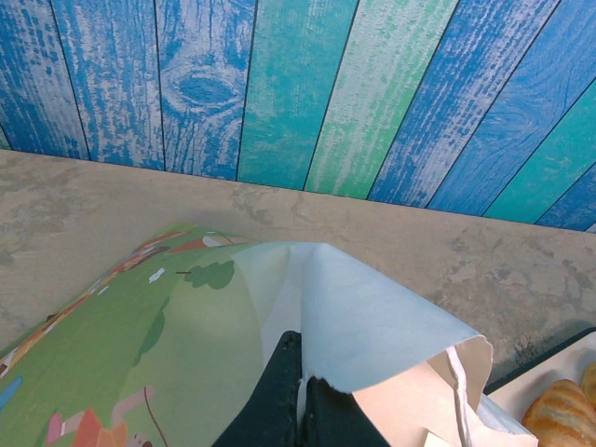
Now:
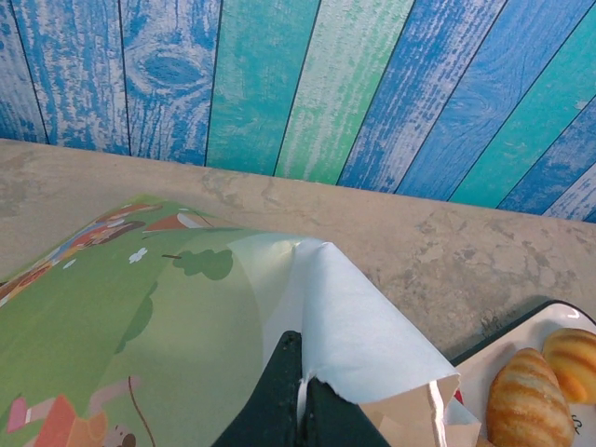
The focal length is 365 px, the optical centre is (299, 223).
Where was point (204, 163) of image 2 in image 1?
[235, 177]
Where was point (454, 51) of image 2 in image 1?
[493, 66]
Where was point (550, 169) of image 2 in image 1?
[595, 185]
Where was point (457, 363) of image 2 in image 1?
[488, 392]
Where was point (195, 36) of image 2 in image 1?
[227, 58]
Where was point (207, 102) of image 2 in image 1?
[238, 120]
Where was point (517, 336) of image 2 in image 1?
[553, 365]
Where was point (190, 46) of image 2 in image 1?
[223, 67]
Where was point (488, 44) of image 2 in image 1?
[530, 58]
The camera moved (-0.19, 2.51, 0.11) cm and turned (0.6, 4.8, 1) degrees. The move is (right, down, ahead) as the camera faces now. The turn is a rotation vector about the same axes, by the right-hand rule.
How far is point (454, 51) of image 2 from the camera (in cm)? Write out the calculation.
Same point in image 1: (493, 66)
Lens distortion: small
With the camera's turn undone = (493, 66) rotated by (-0.6, -4.8, -1) degrees = (452, 74)
Shift in y = 74 - 51 = 23 px
Pixels from centre = 74 - 223 = -149 px
Depth = (focal length · move down - pixels from centre · move ahead) / shift = (365 · 2.51 - (-149) · 0.11) / 23 = (916.15 - (-16.39)) / 23 = 932.54 / 23 = 40.5 cm
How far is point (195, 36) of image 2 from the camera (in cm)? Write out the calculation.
Same point in image 1: (227, 58)
Lens distortion: small
With the camera's turn undone = (227, 58) rotated by (-0.6, -4.8, -1) degrees = (192, 61)
Shift in y = 61 - 36 = 25 px
Pixels from centre = 61 - 223 = -162 px
Depth = (focal length · move down - pixels from centre · move ahead) / shift = (365 · 2.51 - (-162) · 0.11) / 25 = (916.15 - (-17.82)) / 25 = 933.97 / 25 = 37.4 cm
